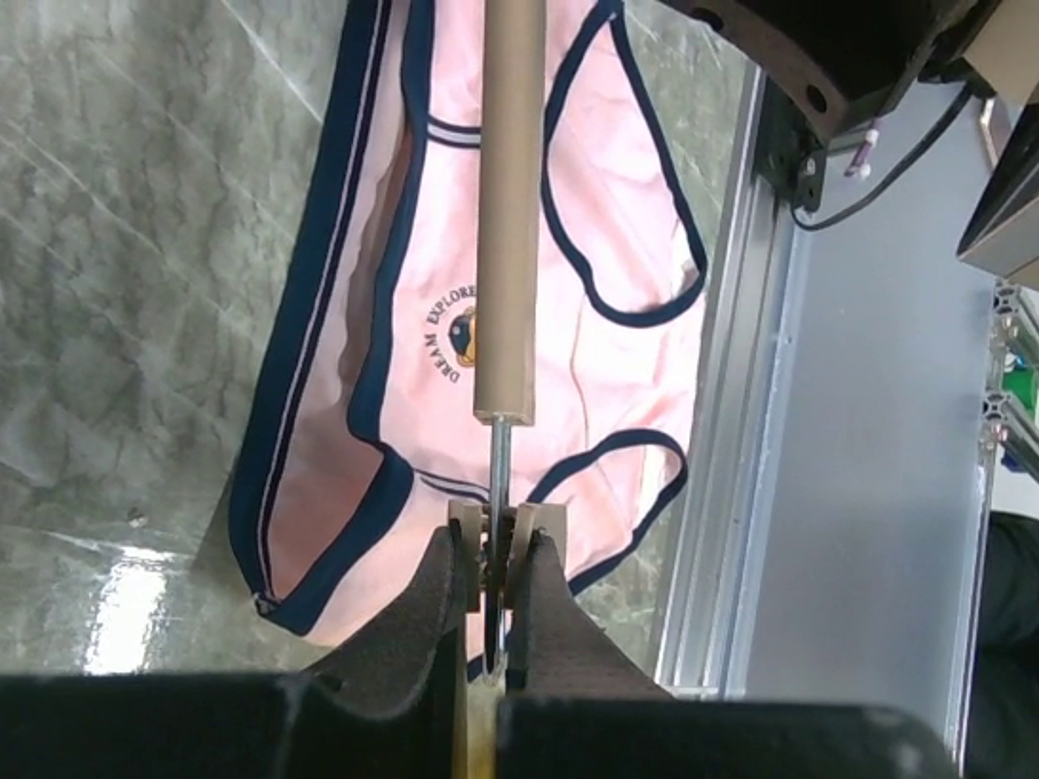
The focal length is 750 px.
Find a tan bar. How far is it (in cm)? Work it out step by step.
Location: (513, 46)
Endpoints: (478, 211), (537, 212)
Size in pixels = √((537 - 478)² + (212 - 211)²) = 59 px
True size ≈ 1.1 cm
Depth = focal length · true size / size in pixels = 750 · 1.1 / 59 = 14.0 cm
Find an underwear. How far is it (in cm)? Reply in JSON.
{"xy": [367, 436], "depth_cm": 25.0}
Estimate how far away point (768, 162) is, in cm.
43.7
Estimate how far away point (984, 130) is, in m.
0.740
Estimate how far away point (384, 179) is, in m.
0.258
